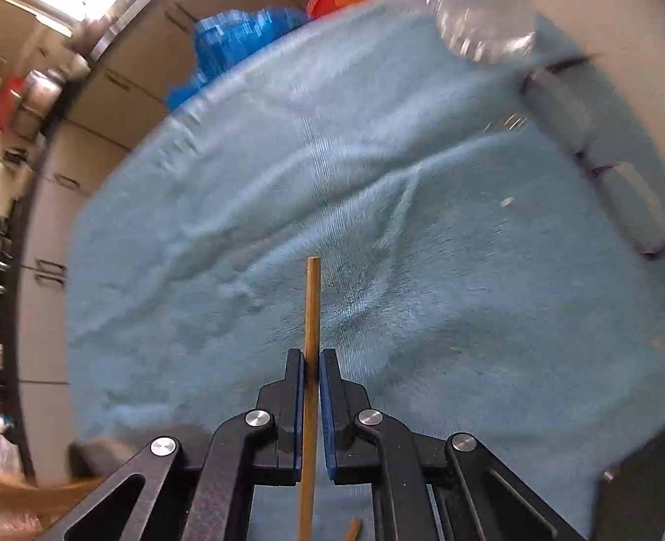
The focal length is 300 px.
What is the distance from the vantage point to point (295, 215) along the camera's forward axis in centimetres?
19.2

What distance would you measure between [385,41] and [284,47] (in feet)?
0.359

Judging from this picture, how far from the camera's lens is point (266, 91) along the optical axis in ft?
0.773

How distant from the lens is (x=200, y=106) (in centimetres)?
27.6

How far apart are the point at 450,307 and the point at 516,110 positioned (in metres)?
0.131

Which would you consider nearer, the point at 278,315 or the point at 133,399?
the point at 278,315

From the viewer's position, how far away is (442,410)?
13.4cm

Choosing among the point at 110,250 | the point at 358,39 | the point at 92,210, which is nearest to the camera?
the point at 358,39

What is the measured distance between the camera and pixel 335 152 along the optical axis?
7.49 inches

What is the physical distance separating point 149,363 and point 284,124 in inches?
9.19

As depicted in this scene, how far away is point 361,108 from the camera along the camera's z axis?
0.624 feet

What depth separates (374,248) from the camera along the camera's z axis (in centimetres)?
16.6

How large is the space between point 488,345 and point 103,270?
1.301 ft

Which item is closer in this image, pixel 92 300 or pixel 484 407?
pixel 484 407

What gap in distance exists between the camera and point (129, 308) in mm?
254

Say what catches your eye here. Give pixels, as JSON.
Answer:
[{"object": "single light wooden chopstick", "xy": [312, 303]}]

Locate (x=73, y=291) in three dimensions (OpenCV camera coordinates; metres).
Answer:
(-0.393, 0.029, 0.337)

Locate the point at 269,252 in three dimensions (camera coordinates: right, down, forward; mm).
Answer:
(-41, -12, 195)
